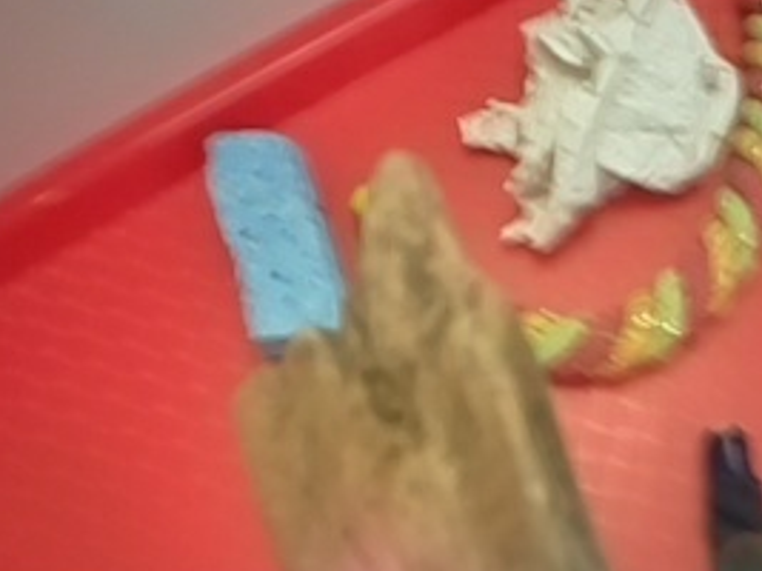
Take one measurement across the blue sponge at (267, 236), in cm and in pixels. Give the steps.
Physical size ≈ 2.9 cm
Endpoints: (230, 248), (326, 220)
Size in pixels = √((326 - 230)² + (248 - 220)²) = 100 px
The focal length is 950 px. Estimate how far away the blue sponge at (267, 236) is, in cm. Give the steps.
Distance = focal length × physical size / size in pixels = 950 × 2.9 / 100 = 27.6 cm
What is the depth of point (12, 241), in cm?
28.4
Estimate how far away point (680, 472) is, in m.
0.260
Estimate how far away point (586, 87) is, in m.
0.272
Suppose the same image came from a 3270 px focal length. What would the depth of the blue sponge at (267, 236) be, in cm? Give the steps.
Distance = focal length × physical size / size in pixels = 3270 × 2.9 / 100 = 94.8 cm
